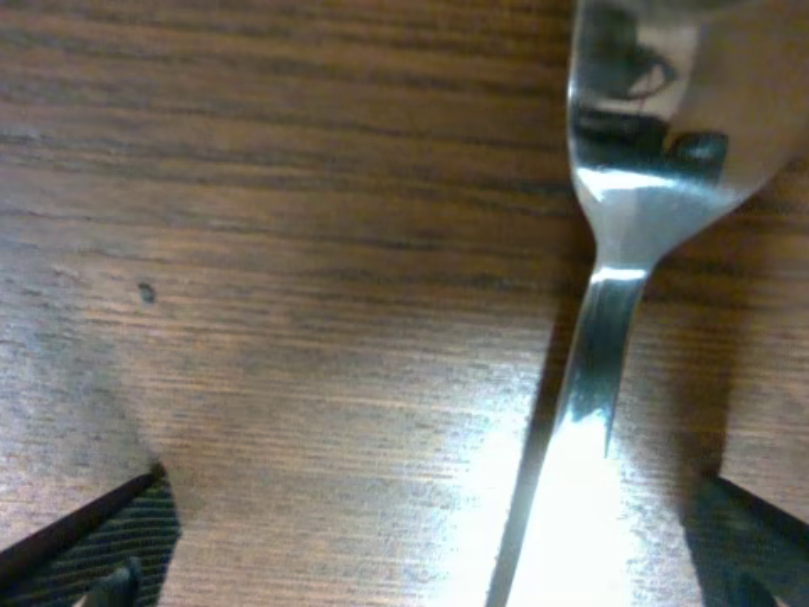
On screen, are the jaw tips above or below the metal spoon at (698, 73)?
In the photo, the jaw tips are below the metal spoon at (698, 73).
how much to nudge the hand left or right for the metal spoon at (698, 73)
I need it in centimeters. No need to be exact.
3cm right to line up with the metal spoon at (698, 73).
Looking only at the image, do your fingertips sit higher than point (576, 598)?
Yes.
